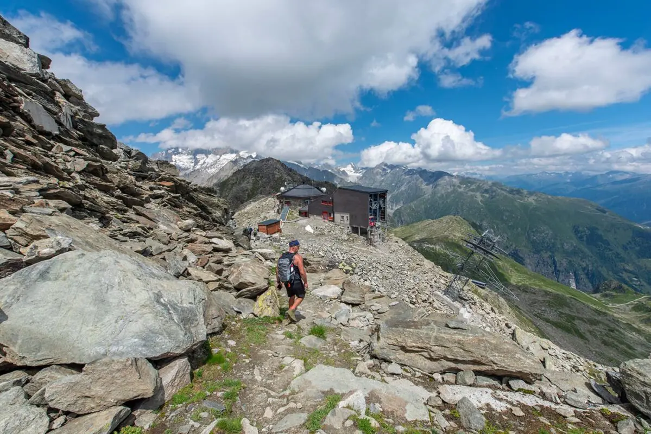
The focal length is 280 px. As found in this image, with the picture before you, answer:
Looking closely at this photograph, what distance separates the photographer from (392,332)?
984cm

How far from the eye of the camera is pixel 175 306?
746 cm

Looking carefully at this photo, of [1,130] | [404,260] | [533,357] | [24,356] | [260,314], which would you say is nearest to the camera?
[24,356]

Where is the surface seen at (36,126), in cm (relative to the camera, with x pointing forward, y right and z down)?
(1703, -1789, -562)

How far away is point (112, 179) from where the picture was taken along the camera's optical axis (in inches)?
747

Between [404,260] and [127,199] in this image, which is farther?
[404,260]

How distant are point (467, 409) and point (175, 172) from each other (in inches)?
1222

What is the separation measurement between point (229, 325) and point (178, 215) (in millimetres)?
14892

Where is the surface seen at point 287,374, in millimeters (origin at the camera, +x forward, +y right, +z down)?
(8023, -1107, 4577)

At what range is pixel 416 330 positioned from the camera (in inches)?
383

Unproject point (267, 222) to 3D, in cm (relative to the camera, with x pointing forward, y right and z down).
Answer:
(4378, -923, 91)

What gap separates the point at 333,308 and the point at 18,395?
37.3 feet

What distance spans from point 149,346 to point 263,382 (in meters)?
3.12

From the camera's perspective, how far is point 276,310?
40.1 feet

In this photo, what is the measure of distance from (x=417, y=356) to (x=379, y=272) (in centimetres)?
2273

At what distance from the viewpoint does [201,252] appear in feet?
52.0

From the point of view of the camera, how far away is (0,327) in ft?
18.1

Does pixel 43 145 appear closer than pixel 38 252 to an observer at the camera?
No

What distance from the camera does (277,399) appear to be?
6.89 metres

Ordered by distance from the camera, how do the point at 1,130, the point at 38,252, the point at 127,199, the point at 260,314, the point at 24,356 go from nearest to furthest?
the point at 24,356 → the point at 38,252 → the point at 260,314 → the point at 1,130 → the point at 127,199

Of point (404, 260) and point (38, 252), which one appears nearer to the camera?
point (38, 252)

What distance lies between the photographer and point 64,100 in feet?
73.0

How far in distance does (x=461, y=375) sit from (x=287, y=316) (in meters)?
6.86
